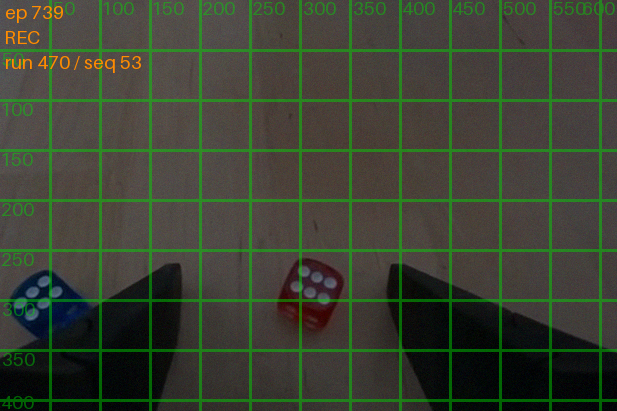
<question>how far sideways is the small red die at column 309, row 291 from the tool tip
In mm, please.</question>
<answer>3 millimeters right</answer>
